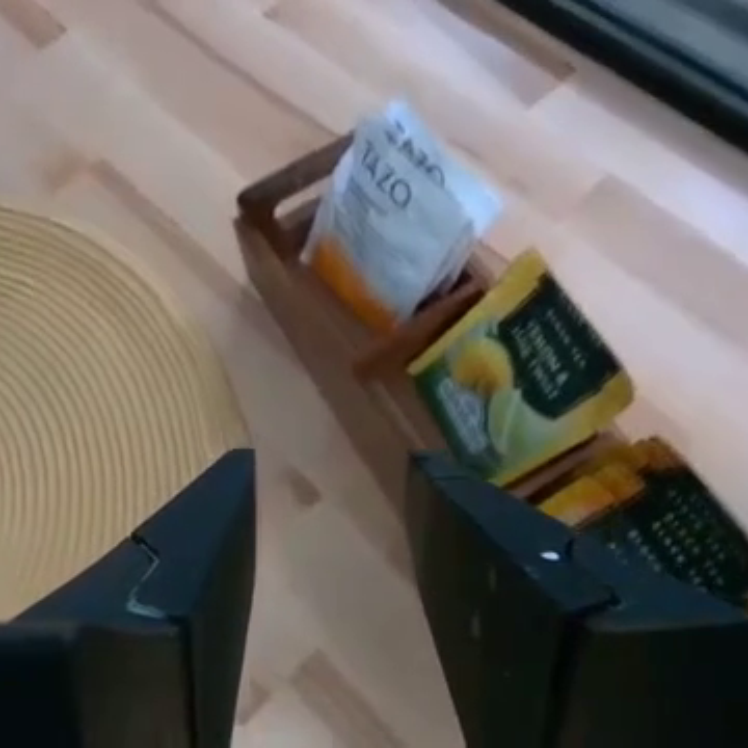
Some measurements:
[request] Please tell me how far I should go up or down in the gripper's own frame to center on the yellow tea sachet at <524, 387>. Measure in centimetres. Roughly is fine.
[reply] Down by 4 centimeters
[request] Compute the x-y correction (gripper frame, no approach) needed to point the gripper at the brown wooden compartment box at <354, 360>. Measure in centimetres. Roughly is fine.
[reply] Right by 2 centimeters; down by 4 centimeters
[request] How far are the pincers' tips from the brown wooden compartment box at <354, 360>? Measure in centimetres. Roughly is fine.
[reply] About 18 centimeters
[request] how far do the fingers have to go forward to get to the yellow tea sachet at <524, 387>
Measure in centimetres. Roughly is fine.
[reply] About 14 centimeters
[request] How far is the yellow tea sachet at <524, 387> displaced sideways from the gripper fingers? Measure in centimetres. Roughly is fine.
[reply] Right by 8 centimeters
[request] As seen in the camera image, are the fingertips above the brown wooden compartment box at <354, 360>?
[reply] No
